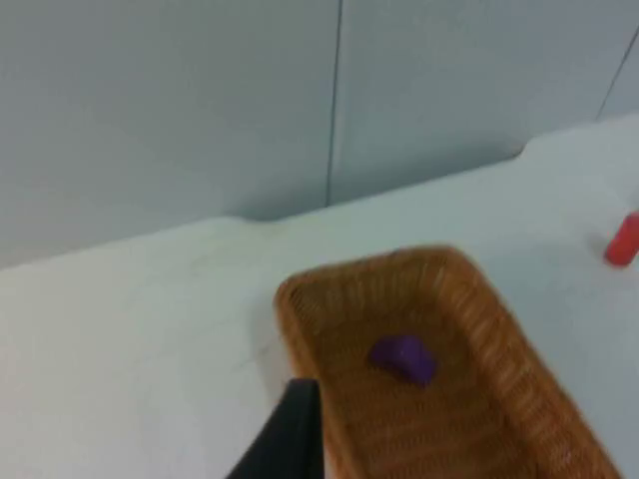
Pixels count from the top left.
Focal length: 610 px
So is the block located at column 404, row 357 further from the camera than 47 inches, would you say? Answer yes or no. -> No.
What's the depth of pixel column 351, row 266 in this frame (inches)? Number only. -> 23.0
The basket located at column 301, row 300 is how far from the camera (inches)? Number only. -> 22.5
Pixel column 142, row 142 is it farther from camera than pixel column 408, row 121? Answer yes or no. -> No.
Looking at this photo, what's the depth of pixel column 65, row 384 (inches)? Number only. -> 21.9
